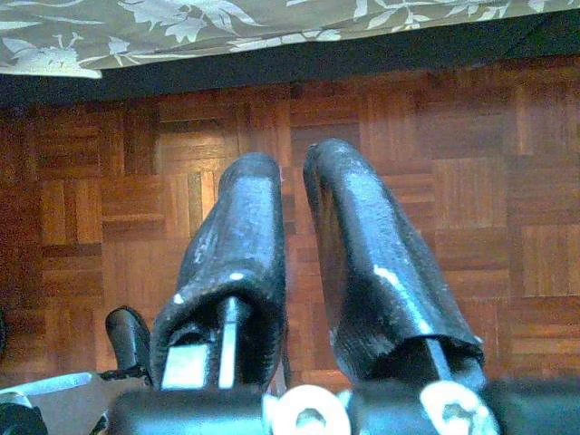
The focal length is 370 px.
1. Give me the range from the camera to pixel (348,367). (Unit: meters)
0.073 meters.
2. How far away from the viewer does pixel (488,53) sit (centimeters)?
62.5 centimeters.
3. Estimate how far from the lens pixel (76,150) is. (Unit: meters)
0.723 meters.
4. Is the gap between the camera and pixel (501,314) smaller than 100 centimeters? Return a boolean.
True
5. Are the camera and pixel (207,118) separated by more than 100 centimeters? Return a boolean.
False
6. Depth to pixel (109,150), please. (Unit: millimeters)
717 millimeters.
